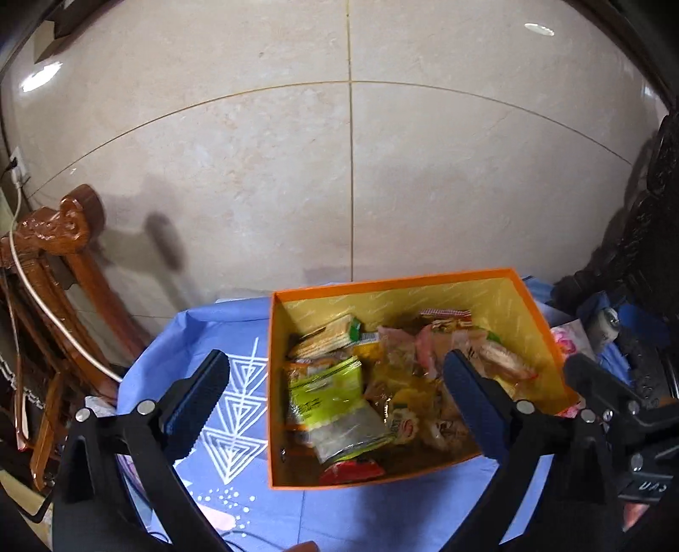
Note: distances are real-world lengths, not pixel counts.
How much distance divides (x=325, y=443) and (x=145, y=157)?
409 millimetres

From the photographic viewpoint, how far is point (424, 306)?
35.7 centimetres

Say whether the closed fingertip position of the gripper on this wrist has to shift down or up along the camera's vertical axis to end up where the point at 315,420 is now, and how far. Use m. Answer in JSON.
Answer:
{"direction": "down", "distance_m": 0.111}

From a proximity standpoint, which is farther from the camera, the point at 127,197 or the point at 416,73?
the point at 127,197

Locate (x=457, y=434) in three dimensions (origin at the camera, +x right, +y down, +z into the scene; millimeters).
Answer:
(134, 171, 228)

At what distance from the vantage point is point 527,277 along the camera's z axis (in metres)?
0.403

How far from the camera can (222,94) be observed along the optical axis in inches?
8.21

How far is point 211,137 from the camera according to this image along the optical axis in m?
0.245

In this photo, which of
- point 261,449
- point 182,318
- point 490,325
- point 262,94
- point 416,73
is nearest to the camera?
point 416,73

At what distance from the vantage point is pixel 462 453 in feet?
0.723

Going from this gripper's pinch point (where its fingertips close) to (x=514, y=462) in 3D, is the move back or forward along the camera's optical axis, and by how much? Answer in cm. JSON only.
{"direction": "back", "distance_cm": 8.7}

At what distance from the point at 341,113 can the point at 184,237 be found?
0.942 ft

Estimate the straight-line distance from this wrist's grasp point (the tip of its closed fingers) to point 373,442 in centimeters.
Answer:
15.8

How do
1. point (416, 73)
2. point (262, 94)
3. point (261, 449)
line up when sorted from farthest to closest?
point (261, 449)
point (262, 94)
point (416, 73)

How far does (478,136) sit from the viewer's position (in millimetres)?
238

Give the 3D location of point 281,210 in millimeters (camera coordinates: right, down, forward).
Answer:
(-70, -89, 324)

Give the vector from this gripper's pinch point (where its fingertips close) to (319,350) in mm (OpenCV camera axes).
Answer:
(-20, 53, 186)

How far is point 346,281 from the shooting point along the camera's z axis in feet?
1.378

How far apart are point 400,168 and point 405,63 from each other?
0.126 m

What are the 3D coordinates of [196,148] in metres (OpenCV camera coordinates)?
(-0.168, -0.157, 0.253)

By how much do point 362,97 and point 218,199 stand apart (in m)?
0.218

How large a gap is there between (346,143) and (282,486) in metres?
0.337

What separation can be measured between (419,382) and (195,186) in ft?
1.174

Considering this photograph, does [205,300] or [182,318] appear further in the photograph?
[205,300]

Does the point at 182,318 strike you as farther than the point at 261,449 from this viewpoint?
Yes

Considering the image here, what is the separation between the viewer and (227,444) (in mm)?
277

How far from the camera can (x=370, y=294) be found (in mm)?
324
